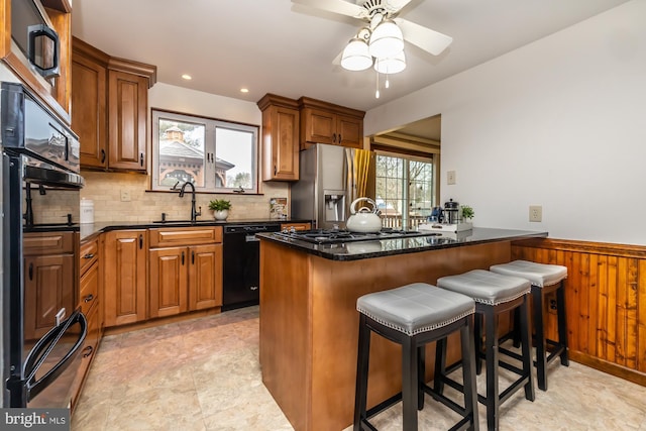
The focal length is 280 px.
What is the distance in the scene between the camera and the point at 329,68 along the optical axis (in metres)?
2.76

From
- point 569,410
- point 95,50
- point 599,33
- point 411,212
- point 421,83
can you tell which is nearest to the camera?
point 569,410

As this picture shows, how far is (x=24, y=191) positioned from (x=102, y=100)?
237cm

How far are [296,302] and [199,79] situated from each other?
277 cm

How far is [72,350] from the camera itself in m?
1.02

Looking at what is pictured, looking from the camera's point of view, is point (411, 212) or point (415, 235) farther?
point (411, 212)

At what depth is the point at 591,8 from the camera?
1.90 m

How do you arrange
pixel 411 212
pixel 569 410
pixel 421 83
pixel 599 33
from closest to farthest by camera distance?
pixel 569 410
pixel 599 33
pixel 421 83
pixel 411 212

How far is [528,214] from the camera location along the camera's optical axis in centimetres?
234

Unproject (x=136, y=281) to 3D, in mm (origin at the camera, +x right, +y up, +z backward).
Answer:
(-1652, -582, -2484)

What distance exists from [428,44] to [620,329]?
7.49 feet

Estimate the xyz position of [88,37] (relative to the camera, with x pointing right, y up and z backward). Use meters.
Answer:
(-1.91, 1.44, -2.27)

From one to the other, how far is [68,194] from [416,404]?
155 cm

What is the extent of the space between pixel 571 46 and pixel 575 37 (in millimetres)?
59

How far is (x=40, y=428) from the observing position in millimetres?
798

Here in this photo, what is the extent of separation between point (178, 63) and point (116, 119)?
788mm

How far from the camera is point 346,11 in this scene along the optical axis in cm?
157

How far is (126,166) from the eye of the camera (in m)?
2.71

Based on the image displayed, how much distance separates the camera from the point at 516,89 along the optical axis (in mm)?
2408

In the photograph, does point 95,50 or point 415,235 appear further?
point 95,50

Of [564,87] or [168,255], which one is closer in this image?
[564,87]

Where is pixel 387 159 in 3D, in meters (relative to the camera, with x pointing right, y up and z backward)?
(1.14, 0.99, -5.00)

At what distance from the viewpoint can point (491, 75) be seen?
2.58 meters
